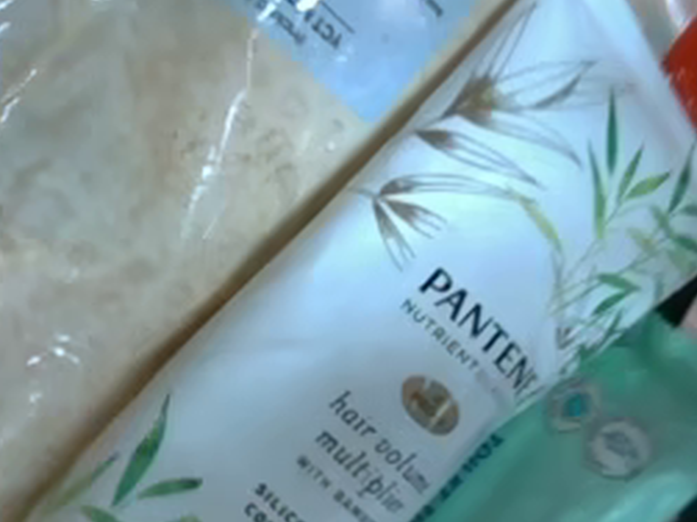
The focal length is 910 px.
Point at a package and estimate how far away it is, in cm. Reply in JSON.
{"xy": [542, 206], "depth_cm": 17.4}
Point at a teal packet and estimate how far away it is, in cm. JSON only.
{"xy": [648, 426], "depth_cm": 19.2}
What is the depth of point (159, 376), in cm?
16.6
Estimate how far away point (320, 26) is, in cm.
16.7
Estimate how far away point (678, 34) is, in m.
0.191
